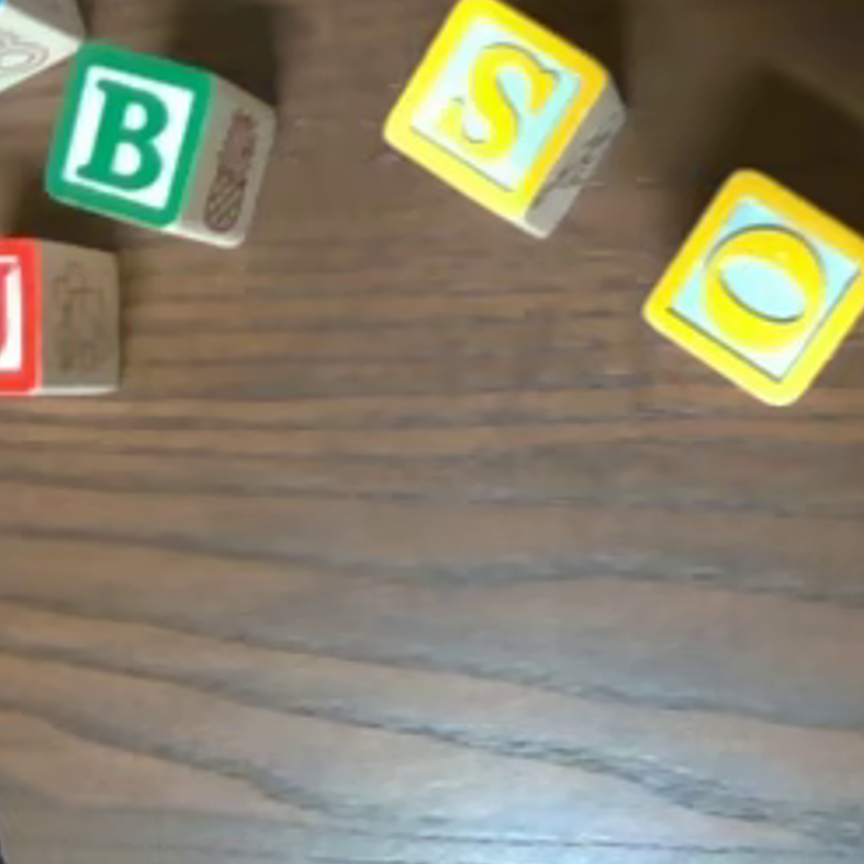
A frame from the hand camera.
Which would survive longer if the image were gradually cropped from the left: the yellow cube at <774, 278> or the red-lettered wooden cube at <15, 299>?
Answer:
The yellow cube
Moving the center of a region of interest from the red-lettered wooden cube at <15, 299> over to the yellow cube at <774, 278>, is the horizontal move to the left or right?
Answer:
Right
